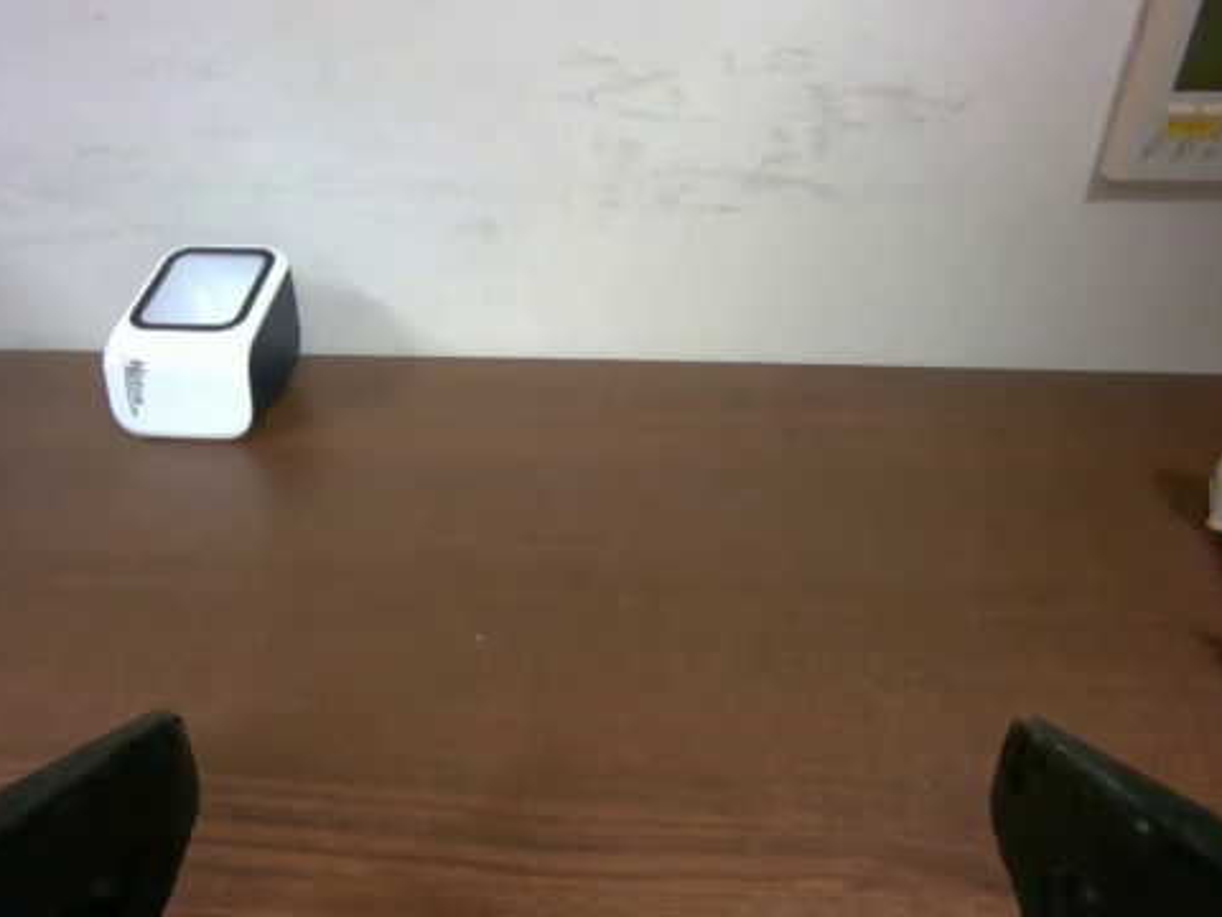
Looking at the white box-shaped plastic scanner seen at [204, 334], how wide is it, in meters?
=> About 0.118 meters, judging by the image.
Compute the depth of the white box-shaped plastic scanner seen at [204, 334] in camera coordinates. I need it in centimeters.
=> 49.3 centimeters, roughly.
